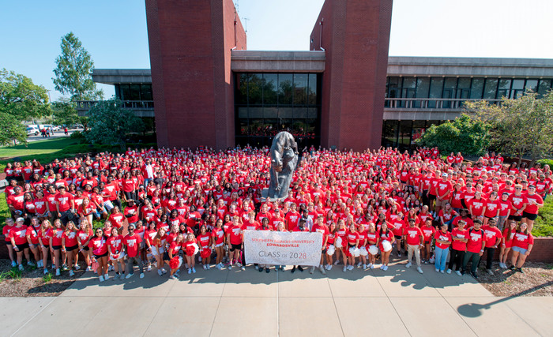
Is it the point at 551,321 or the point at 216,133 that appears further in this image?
the point at 216,133

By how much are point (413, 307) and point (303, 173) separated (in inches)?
254

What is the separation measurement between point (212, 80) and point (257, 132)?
21.9ft

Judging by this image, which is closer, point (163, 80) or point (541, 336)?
point (541, 336)

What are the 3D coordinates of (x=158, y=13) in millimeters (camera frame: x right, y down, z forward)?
(-9367, -12280, 19984)

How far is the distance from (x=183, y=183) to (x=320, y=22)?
77.3 feet

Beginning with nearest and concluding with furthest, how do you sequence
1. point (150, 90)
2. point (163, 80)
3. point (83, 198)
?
point (83, 198) → point (163, 80) → point (150, 90)

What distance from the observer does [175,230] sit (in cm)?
683

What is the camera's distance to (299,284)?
6.49 m

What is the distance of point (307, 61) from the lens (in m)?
22.8

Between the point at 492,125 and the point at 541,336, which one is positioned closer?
the point at 541,336

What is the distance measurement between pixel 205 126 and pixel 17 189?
47.2 feet

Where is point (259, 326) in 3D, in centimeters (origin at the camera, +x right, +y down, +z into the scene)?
(-35, 324, 516)

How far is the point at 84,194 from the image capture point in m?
8.45

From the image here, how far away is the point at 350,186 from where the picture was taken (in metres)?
9.94

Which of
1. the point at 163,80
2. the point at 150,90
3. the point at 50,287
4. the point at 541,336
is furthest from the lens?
the point at 150,90

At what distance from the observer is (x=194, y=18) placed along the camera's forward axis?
19891 mm

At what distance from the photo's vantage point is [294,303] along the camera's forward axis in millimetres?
5809

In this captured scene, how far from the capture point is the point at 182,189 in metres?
9.59

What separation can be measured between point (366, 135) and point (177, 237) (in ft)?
63.0

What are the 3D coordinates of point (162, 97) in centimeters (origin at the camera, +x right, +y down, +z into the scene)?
(-964, -600, 2128)

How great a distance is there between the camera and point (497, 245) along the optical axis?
7023mm

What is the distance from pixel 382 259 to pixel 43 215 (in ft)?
35.4
